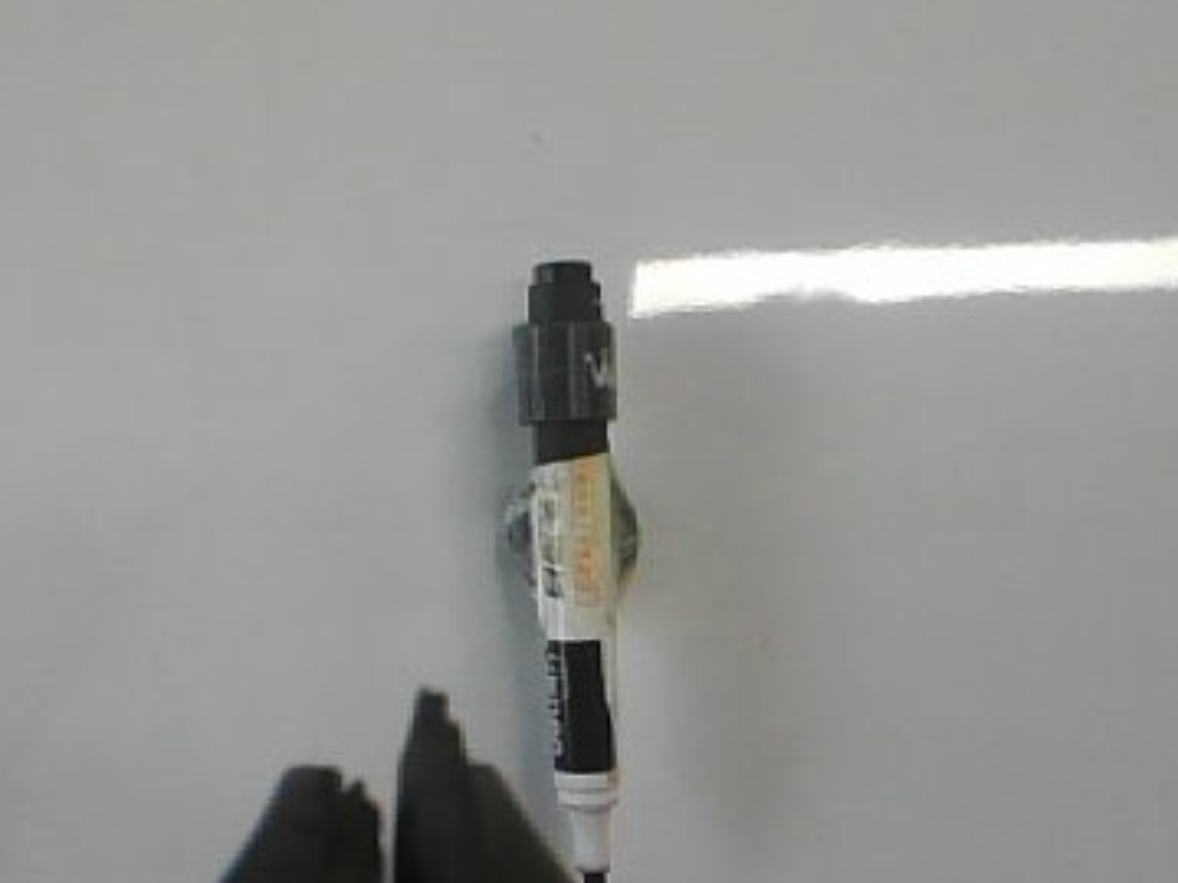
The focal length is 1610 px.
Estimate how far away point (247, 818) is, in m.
0.374
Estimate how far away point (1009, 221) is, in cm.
35.1
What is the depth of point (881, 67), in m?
0.351
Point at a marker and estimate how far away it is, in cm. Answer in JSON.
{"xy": [569, 339], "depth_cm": 33.6}
